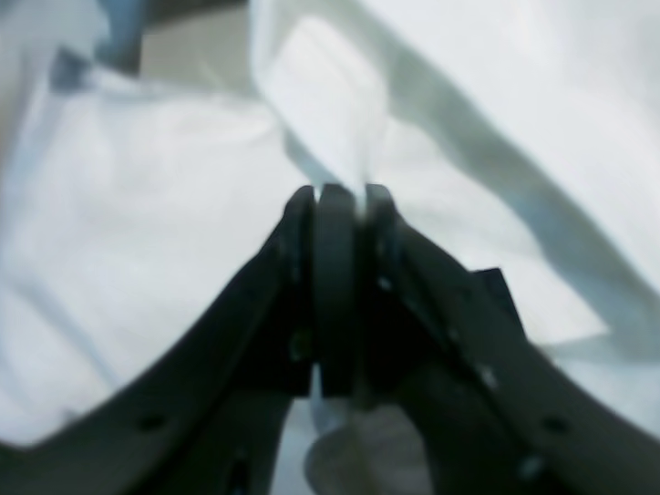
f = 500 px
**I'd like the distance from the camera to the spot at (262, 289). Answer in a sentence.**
The spot at (262, 289) appears at a camera distance of 3.4 inches.

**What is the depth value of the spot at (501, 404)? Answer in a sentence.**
The distance between the lens and the spot at (501, 404) is 2.3 inches.

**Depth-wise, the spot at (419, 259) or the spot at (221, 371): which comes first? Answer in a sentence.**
Comparing the spot at (419, 259) with the spot at (221, 371), the nearer to the camera is the spot at (221, 371).

